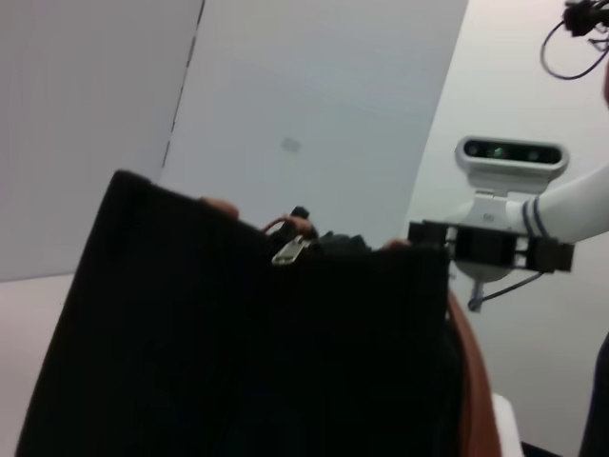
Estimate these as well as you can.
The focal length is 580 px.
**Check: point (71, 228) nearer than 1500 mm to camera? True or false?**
True.

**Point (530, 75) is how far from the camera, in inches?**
Approximately 75.8 in.

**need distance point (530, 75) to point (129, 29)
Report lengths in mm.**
Approximately 1531 mm.

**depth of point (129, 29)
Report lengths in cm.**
Approximately 78.2 cm.

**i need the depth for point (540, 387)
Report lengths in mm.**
Approximately 2473 mm.

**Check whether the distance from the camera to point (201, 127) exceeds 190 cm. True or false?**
False.

